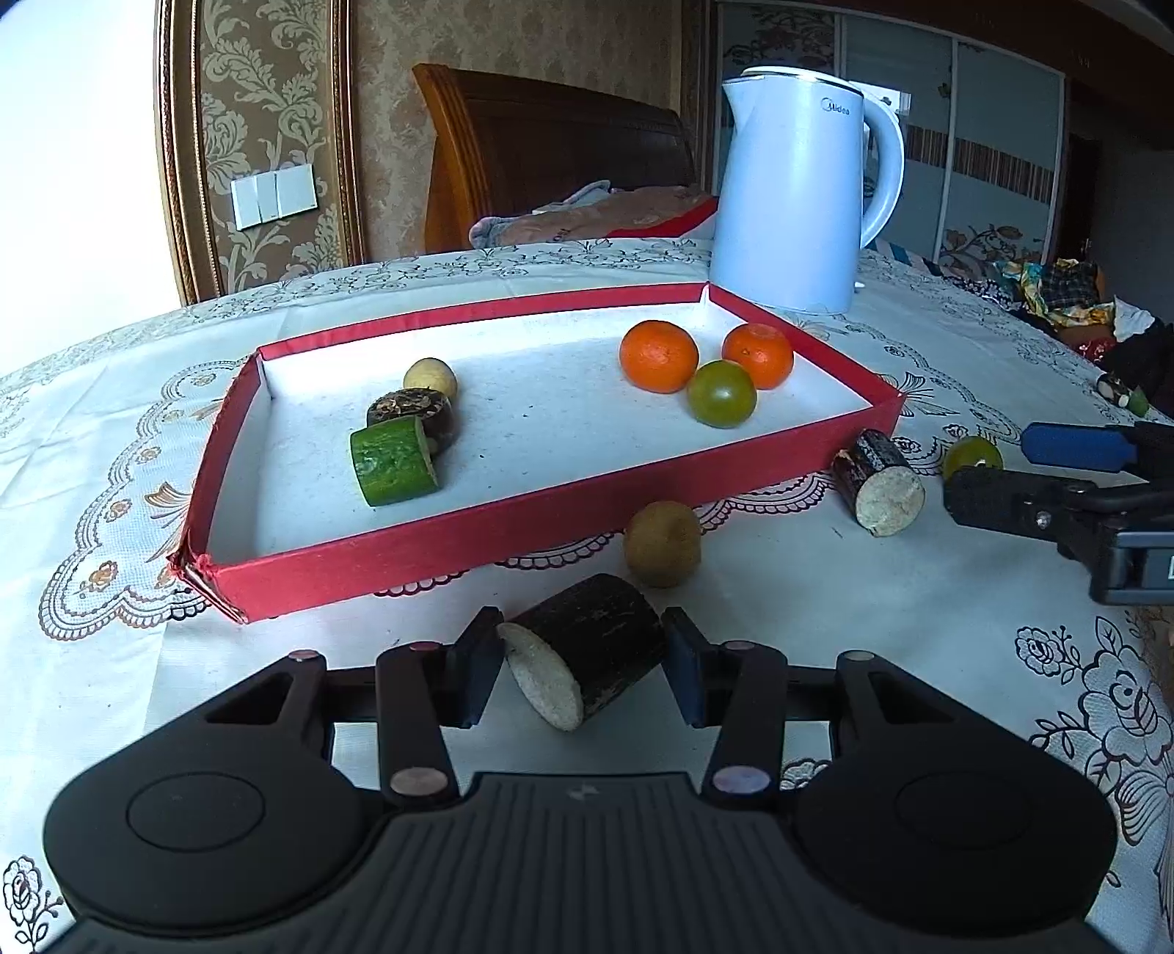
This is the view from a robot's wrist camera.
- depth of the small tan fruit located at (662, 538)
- 17.7 cm
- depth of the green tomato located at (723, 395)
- 25.3 cm
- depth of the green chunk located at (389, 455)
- 20.0 cm
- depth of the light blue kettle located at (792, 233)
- 42.5 cm
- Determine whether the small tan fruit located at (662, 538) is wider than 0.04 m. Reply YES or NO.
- NO
